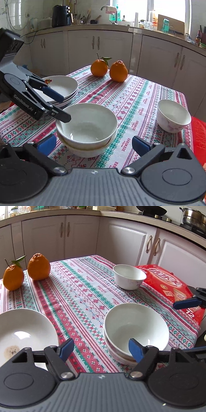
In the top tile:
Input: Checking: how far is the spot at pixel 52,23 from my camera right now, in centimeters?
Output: 115.5 cm
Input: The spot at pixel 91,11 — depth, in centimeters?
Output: 130.8 cm
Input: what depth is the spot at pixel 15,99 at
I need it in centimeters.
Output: 12.3 cm
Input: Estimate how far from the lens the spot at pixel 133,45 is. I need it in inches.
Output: 38.2 in
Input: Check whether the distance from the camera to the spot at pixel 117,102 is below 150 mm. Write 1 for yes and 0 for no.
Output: 0
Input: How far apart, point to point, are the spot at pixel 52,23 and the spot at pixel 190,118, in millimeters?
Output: 1646 mm
